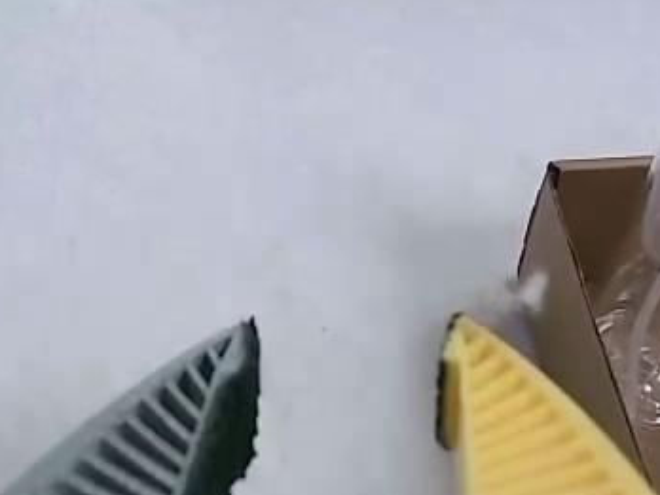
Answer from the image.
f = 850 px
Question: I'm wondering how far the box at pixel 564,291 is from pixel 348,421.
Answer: approx. 7.1 centimetres

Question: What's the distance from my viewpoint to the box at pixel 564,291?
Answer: approx. 23.2 centimetres

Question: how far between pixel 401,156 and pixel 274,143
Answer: approx. 4.8 centimetres

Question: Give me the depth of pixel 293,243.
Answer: approx. 28.9 centimetres

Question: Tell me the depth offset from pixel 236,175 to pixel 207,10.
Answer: approx. 6.5 centimetres

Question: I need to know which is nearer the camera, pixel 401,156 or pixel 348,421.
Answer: pixel 348,421

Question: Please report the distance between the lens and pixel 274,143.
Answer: approx. 32.0 centimetres

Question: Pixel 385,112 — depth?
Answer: approx. 33.1 centimetres

